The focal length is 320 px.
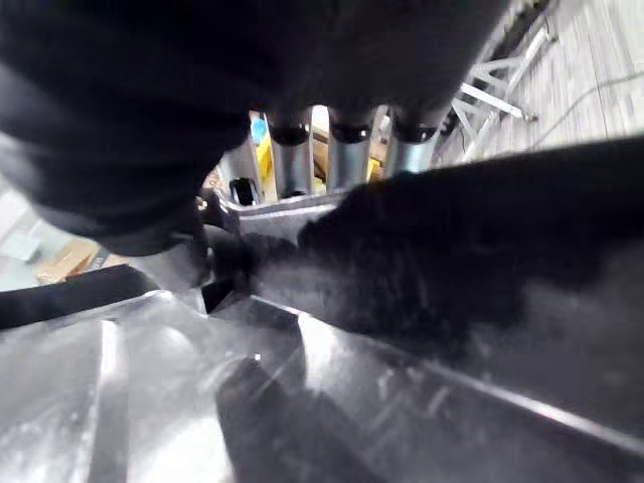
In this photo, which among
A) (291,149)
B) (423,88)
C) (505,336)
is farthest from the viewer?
(291,149)

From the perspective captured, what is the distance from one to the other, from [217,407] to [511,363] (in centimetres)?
7.7

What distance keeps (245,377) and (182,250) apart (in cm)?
4.5

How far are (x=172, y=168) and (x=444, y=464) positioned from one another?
0.078 metres

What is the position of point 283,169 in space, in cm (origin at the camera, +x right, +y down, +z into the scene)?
(-1.0, -3.7, 13.2)

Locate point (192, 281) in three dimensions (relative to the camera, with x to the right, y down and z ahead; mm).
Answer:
(-38, 8, 105)

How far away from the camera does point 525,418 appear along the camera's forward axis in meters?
0.061

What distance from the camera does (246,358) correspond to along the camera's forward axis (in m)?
0.105

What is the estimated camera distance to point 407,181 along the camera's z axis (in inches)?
2.55

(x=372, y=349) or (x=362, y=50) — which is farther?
(x=372, y=349)

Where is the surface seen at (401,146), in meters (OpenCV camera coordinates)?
(0.038, -0.045, 0.127)

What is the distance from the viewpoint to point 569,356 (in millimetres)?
57

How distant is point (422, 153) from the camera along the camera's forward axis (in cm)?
12.9

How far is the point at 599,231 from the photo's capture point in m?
0.048

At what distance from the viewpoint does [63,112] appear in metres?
0.045

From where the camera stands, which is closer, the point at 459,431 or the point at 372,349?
the point at 459,431

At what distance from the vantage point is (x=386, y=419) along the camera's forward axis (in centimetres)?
7.0

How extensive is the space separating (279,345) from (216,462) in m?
0.035

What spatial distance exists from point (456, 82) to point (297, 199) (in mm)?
51

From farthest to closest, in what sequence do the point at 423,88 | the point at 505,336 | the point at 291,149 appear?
the point at 291,149
the point at 423,88
the point at 505,336

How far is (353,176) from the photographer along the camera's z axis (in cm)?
13.7

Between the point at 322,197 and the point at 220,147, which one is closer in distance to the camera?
the point at 220,147

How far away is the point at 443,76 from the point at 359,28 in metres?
0.028
